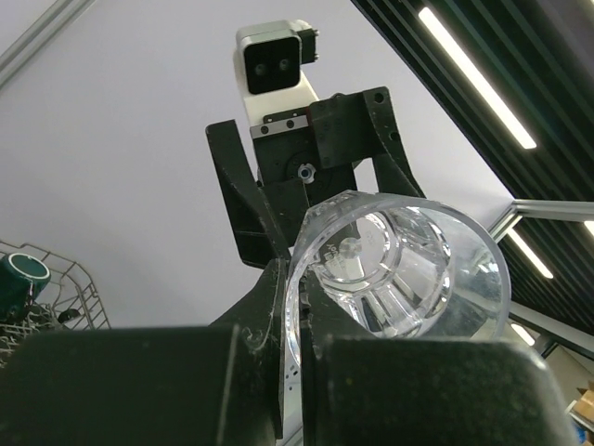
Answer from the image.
Prompt: Looking at this photo, what's the depth of the spot at x=141, y=217 (centimetres)?
Response: The picture puts the spot at x=141, y=217 at a depth of 80.5cm.

Prompt: In terms of distance to the camera, which is greater: the spot at x=471, y=203 or the spot at x=536, y=56?
Response: Of the spot at x=471, y=203 and the spot at x=536, y=56, the more distant from the viewpoint is the spot at x=536, y=56.

Prompt: Does the camera see the spot at x=26, y=93 at a greater distance than the spot at x=350, y=167? Return a boolean.
Response: True

Prompt: Which of these two is further from the camera: the spot at x=230, y=321, the spot at x=139, y=168?
Response: Between the spot at x=230, y=321 and the spot at x=139, y=168, the object deeper in the scene is the spot at x=139, y=168.

Prompt: Let me check the distance from the spot at x=350, y=167 to the spot at x=139, y=168. Measure in centimetres.
Response: Taking depth into account, the spot at x=350, y=167 and the spot at x=139, y=168 are 64.2cm apart.

Prompt: Let me check the distance from the spot at x=536, y=56 to the spot at x=230, y=321. Measure in centimetres.
Response: The distance from the spot at x=536, y=56 to the spot at x=230, y=321 is 246.0cm.

